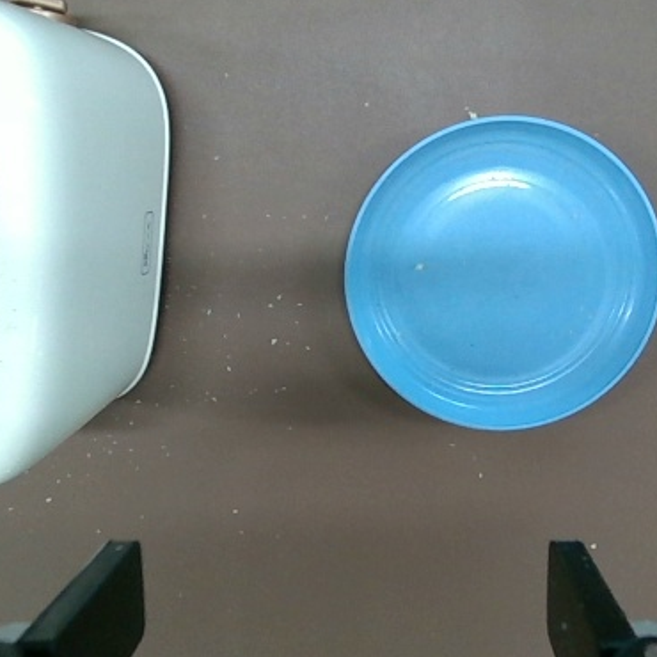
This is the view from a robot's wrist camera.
Q: Is the blue plate at (505, 253) too wide to fit between gripper fingers opened all the way to 14 centimetres?
A: Yes.
Q: What is the camera-frame offset (left/right, up/down, forward/back) of the toaster at (7, 126) relative to the blue plate at (505, 253)? In cm, please. Positive means right and up and forward.
A: -22.7, +4.0, -16.8
